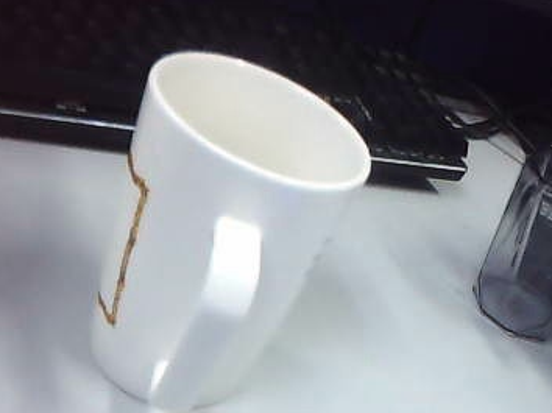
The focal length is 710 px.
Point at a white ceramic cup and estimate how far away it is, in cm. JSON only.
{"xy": [247, 167], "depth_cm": 21.9}
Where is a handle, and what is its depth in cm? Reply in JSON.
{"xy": [233, 268], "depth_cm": 22.0}
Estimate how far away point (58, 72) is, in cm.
38.3
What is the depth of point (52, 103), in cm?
38.5
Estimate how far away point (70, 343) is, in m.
0.296
